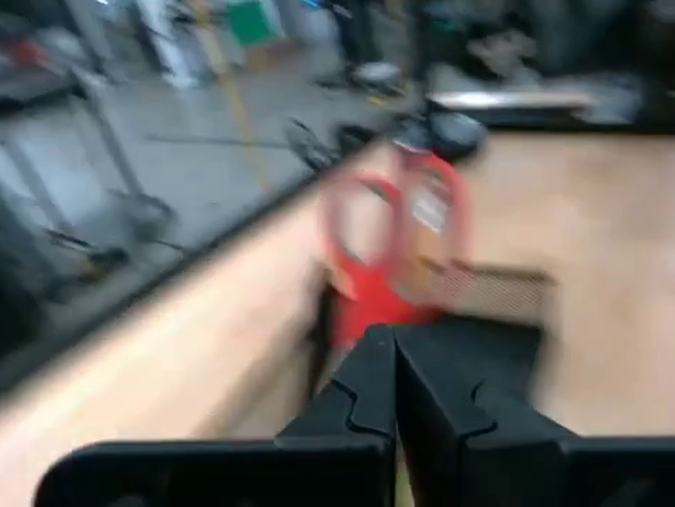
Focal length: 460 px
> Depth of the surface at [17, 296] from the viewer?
The surface at [17, 296] sits about 171.1 centimeters away.
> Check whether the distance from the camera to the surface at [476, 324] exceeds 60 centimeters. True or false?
false
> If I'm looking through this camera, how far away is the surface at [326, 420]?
About 6.2 centimeters from the camera.
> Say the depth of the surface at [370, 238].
I'd say 50.5 centimeters.
